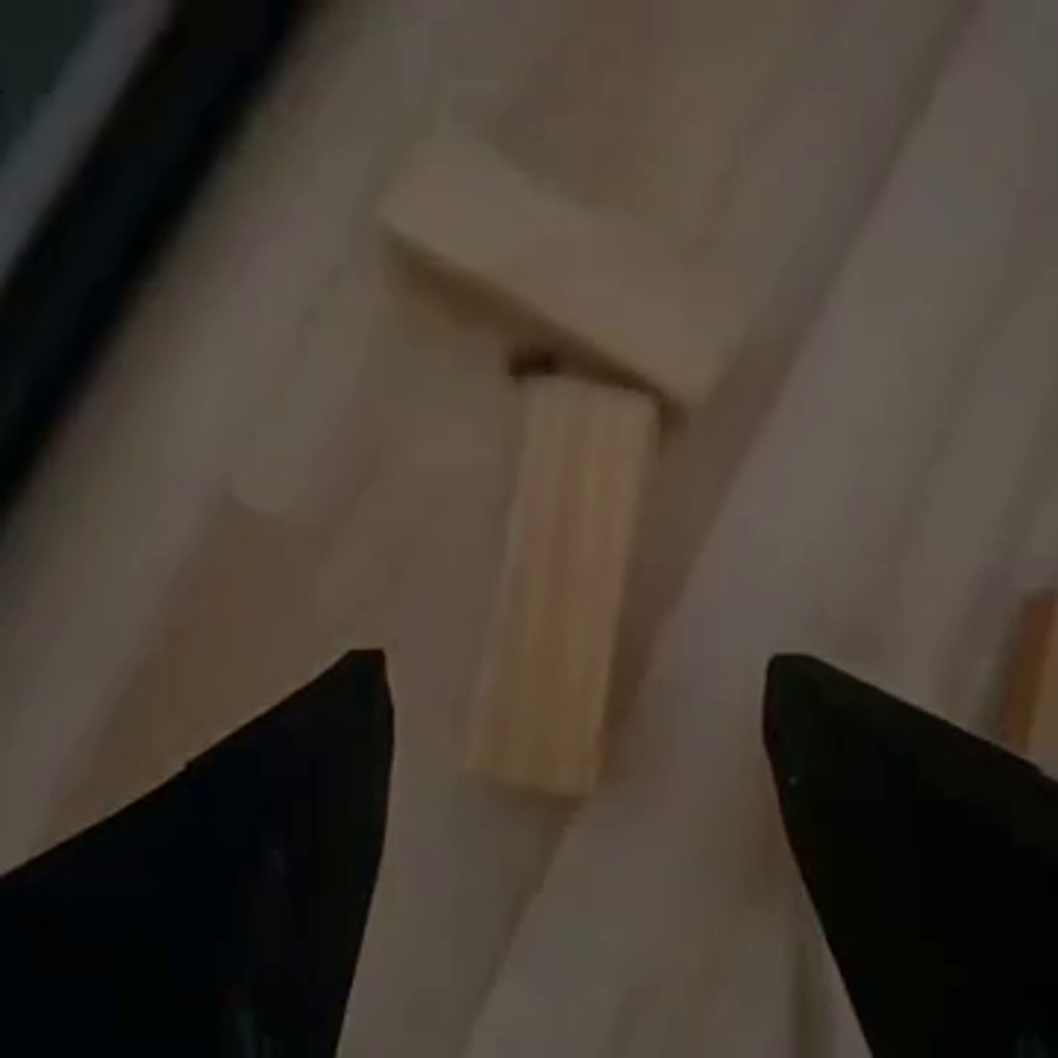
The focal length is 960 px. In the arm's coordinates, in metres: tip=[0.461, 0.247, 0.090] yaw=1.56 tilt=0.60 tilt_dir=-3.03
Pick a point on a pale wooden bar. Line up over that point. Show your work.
Pale wooden bar: at (559, 577)
Spot straight below the gripper: (588, 731)
Offset right in the picture ≈ -0.005 m
Offset up in the picture ≈ 0.029 m
Picture right, in the arm's axes = (cos(yaw), sin(yaw)) = (cos(1.56), sin(1.56)) = (0.011, 1.000)
Picture up, in the arm's axes = (-sin(yaw), cos(yaw)) = (-1.000, 0.011)
Move = offset right * picture right + offset up * picture up = -0.005 * (0.011, 1.000) + 0.029 * (-1.000, 0.011) = (-0.029, -0.005) m
New position = tip + move = (0.461, 0.247) + (-0.029, -0.005) = (0.432, 0.242) m
Distance to move = sqrt((-0.029)^2 + (-0.005)^2) = 0.029 m
Already lined up (within 0.02 m)? 0.029 >= 0.02, so no
